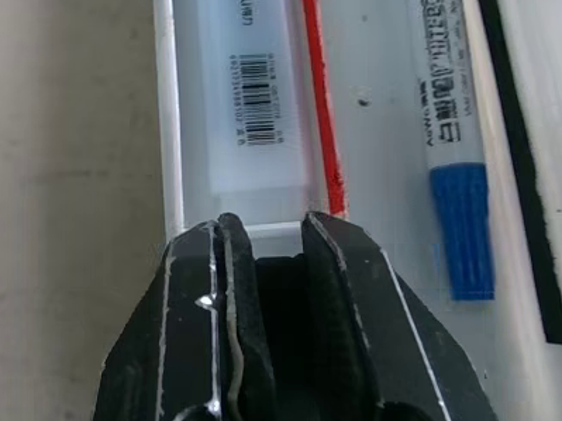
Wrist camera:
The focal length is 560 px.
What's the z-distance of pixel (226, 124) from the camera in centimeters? 12.5 centimetres
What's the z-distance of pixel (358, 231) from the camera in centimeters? 8.6 centimetres
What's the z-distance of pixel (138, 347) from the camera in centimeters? 6.3 centimetres
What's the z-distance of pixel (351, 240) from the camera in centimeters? 8.3 centimetres
